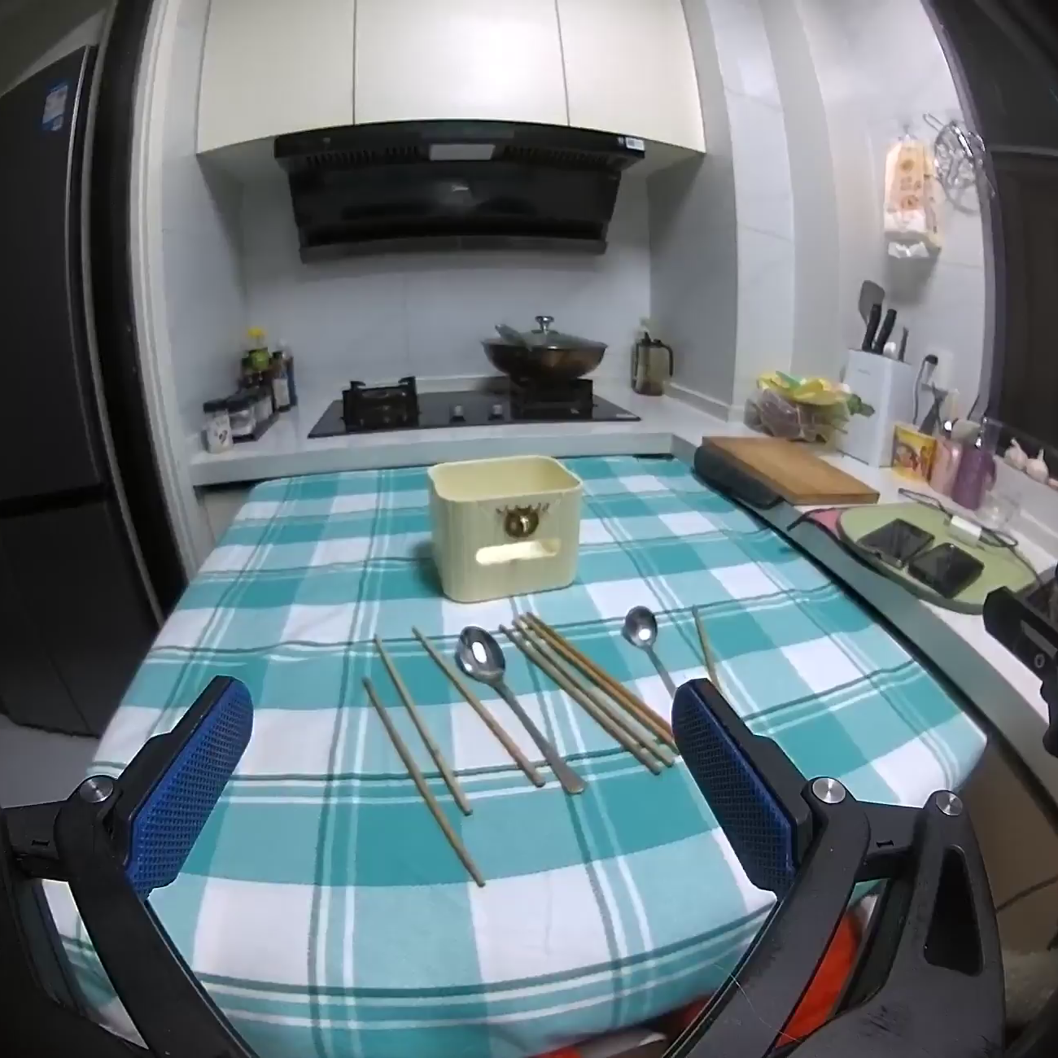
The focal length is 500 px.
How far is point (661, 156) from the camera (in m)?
0.992
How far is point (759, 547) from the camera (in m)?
0.641
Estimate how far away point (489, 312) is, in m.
1.392
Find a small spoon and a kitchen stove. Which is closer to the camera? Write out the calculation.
Small spoon: at (641, 626), depth ≈ 47.5 cm
Kitchen stove: at (365, 409), depth ≈ 113.8 cm
Compare the depths: 47.5 < 113.8
Answer: small spoon
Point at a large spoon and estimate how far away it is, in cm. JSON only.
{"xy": [478, 655], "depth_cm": 45.2}
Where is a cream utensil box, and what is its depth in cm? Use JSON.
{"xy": [505, 519], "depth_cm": 52.2}
